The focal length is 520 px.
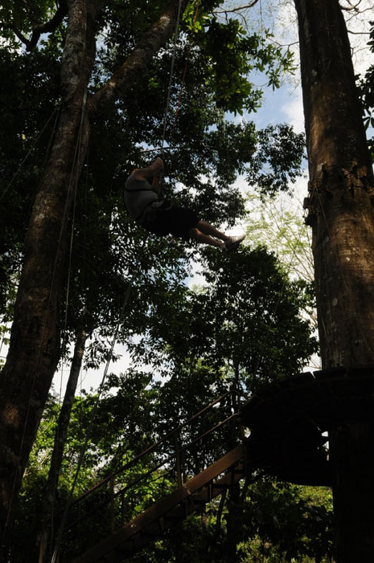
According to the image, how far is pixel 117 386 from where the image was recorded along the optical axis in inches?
470

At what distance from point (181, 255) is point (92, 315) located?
3.29 metres

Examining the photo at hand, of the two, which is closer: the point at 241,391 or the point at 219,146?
the point at 241,391

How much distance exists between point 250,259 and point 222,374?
9.46ft

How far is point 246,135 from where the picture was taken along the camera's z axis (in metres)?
14.2

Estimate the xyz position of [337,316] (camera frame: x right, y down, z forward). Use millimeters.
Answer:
(942, 216, 3233)

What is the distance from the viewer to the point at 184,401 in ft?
37.2

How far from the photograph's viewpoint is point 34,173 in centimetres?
948

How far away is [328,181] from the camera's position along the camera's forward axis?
3.70 m

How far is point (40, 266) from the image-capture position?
16.9 ft

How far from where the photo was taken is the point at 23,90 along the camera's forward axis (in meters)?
10.0

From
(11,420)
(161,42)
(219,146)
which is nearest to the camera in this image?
(11,420)

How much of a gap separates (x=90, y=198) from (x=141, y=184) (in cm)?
434

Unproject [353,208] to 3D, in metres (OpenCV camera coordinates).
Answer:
(1.15, -0.51, 3.56)

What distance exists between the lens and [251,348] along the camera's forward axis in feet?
37.4

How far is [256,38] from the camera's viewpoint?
11.1 meters

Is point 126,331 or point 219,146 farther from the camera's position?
point 219,146

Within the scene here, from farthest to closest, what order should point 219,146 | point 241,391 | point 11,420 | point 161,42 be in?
point 219,146 → point 241,391 → point 161,42 → point 11,420

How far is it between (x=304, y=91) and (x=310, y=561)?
48.0 feet

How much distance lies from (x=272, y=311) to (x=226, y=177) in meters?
4.15

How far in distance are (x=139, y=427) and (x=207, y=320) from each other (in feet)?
9.42

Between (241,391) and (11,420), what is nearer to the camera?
(11,420)

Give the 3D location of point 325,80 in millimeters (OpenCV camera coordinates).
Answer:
(1131, -1645, 4163)
